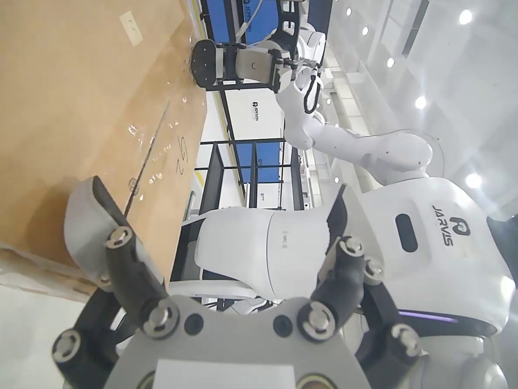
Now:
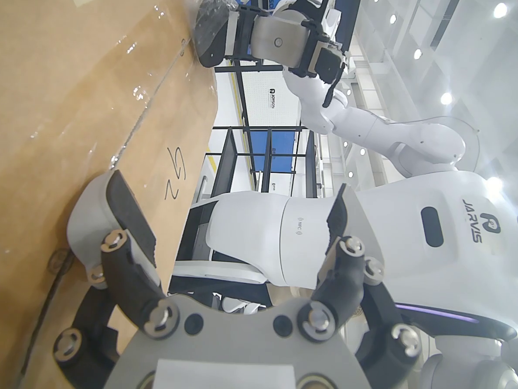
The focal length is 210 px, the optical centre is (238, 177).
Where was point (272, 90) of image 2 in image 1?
[255, 103]
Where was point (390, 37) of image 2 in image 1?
[364, 48]
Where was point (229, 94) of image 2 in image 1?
[214, 110]
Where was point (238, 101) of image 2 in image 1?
[222, 116]
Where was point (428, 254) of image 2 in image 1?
[405, 259]
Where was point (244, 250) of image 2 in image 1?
[233, 267]
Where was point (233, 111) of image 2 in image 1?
[218, 125]
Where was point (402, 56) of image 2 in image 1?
[376, 65]
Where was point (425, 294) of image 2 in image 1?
[405, 298]
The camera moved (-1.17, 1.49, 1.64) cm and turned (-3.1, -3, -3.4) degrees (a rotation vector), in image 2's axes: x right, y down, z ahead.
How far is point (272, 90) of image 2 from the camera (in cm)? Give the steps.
Same point in image 1: (255, 103)
Lens distortion: small
Corrected for the turn = (255, 103) rotated by (3.1, 3, 3.4) degrees = (271, 91)
Shift in x = 271 - 272 = -1 px, too small to triangulate
Depth by eye ~ 318.0 cm
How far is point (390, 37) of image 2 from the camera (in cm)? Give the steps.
Same point in image 1: (364, 48)
Lens distortion: too large to triangulate
Depth by eye ~ 446.3 cm
